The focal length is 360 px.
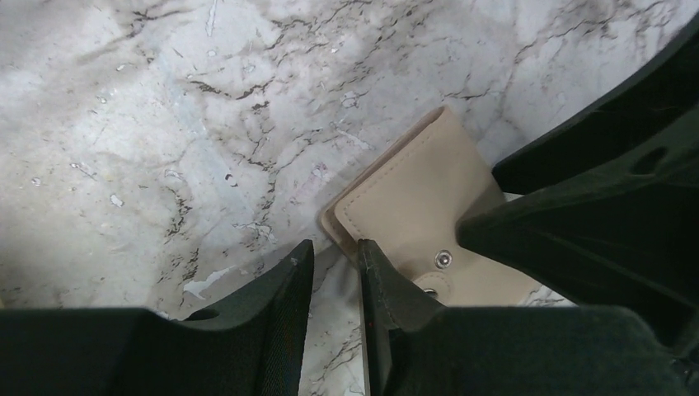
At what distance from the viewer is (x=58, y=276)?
125 millimetres

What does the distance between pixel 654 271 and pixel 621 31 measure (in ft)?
0.59

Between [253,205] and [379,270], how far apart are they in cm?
6.7

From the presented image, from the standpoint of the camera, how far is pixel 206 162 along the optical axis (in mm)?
138

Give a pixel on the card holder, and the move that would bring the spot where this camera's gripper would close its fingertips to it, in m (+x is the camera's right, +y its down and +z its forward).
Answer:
(412, 206), offset (0.034, -0.017, 0.009)

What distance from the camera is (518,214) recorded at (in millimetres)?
130

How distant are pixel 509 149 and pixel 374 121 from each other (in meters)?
0.08

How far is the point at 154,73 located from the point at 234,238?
0.07m

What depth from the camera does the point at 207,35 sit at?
0.437ft

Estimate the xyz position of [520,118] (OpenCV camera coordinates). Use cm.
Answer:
(9.1, -4.6, 19.4)

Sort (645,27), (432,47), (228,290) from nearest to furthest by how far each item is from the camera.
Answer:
(228,290), (432,47), (645,27)

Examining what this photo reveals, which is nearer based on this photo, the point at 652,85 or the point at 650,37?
the point at 652,85

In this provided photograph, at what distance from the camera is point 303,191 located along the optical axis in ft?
0.51

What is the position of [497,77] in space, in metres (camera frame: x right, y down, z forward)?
(0.075, -0.065, 0.185)

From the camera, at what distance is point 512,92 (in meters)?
0.19

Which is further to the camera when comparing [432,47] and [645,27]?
[645,27]

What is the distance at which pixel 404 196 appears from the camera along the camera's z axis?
15.7 cm

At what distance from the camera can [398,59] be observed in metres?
0.16
